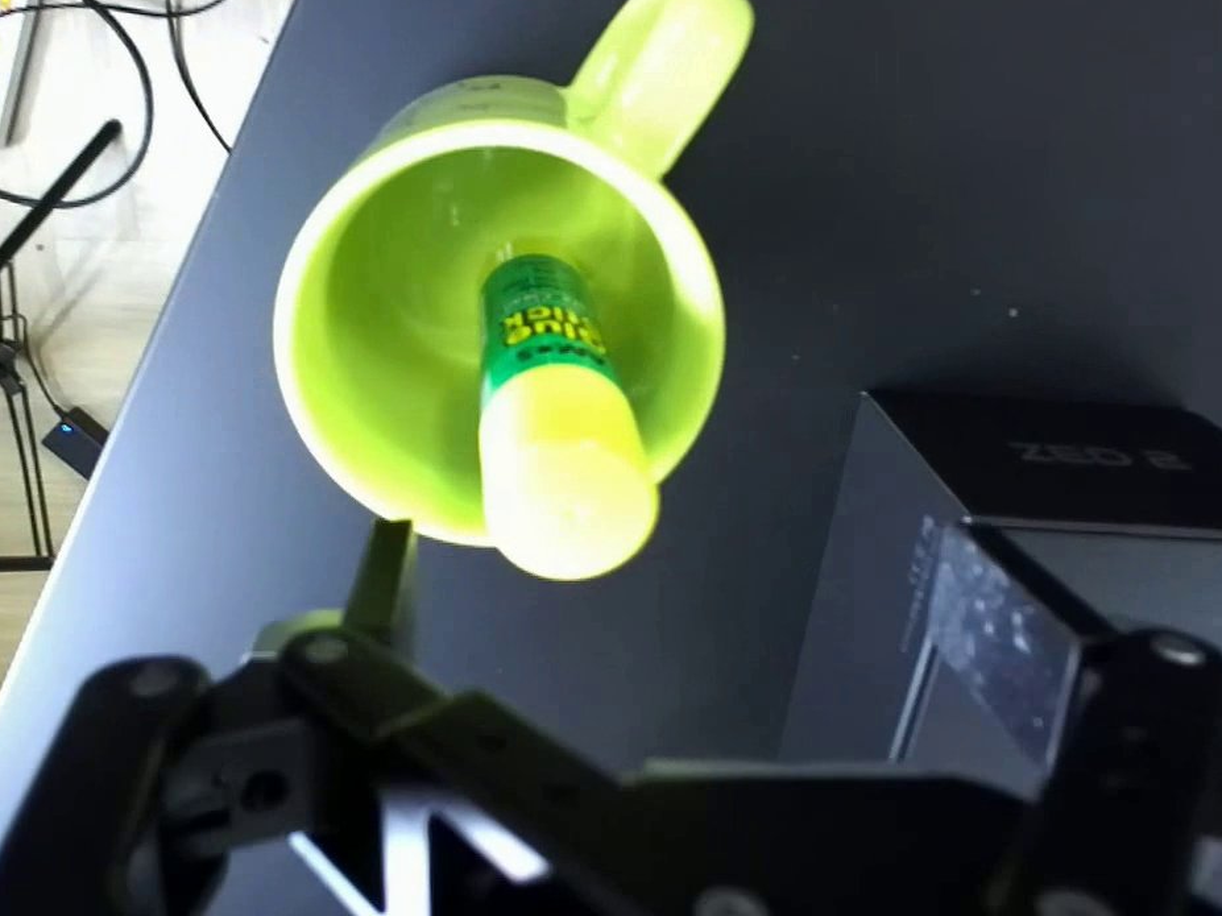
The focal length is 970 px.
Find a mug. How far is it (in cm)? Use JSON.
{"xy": [510, 169], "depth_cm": 25.1}
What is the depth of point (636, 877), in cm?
7.2
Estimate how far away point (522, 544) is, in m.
0.17
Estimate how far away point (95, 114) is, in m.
0.98
